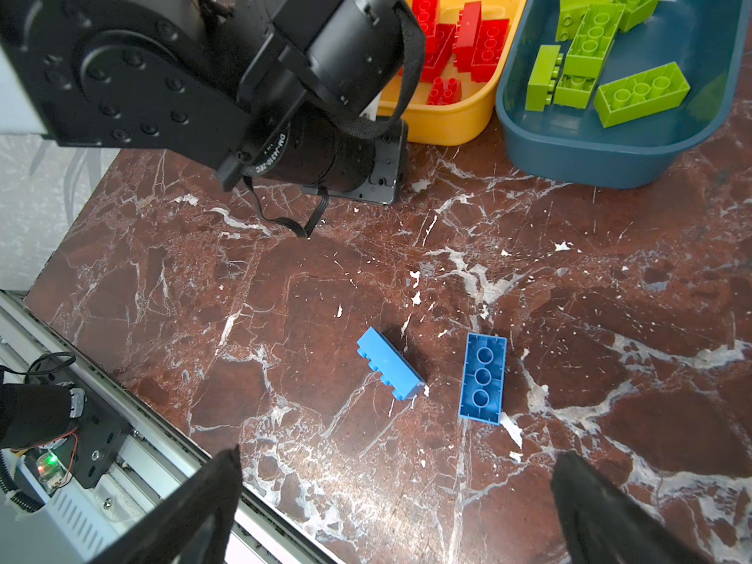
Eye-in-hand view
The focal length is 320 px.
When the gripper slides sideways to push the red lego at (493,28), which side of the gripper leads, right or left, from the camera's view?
right
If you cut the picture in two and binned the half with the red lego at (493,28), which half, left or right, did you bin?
right
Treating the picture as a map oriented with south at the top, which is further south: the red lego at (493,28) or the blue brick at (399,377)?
the red lego
